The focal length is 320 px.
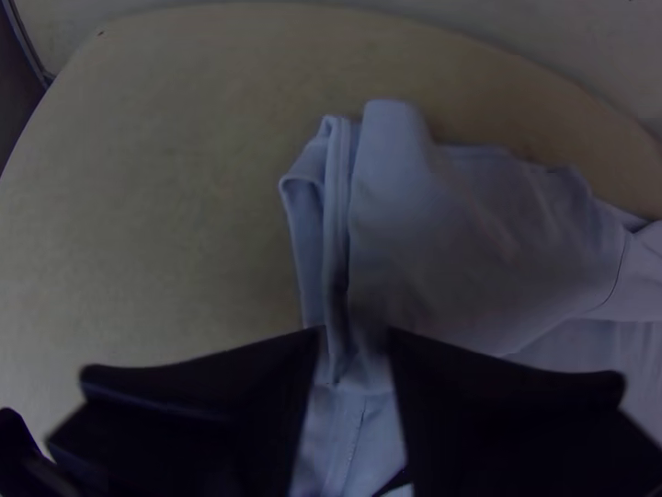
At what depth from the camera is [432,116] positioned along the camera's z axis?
20.3 cm

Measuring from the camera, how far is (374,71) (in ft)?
0.70

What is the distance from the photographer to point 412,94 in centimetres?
21.0

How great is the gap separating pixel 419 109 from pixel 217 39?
182 mm

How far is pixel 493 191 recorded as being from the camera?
17.3cm

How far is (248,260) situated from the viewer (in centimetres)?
15.6

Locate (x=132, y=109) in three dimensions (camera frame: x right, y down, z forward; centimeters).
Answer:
(-14.8, -10.2, 18.6)

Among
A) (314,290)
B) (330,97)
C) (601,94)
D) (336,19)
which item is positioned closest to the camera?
(314,290)

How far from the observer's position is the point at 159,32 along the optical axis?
22.2cm

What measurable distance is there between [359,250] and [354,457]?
0.324 feet

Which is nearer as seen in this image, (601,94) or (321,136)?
(321,136)

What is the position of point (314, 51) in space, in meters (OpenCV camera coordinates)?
(-0.015, -0.157, 0.218)

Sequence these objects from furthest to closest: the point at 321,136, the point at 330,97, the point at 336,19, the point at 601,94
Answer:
the point at 601,94, the point at 336,19, the point at 330,97, the point at 321,136

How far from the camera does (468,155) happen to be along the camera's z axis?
178mm

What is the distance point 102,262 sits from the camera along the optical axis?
0.487 ft

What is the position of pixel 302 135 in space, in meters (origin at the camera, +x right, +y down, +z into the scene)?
(-0.018, -0.068, 0.185)

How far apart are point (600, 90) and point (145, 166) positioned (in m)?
0.52

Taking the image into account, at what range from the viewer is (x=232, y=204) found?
0.543 feet

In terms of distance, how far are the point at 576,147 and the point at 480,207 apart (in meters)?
0.17

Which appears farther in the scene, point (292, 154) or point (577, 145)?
point (577, 145)

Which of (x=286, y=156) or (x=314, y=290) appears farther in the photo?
(x=286, y=156)

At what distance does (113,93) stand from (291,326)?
0.23 metres

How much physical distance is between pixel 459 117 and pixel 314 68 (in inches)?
4.43
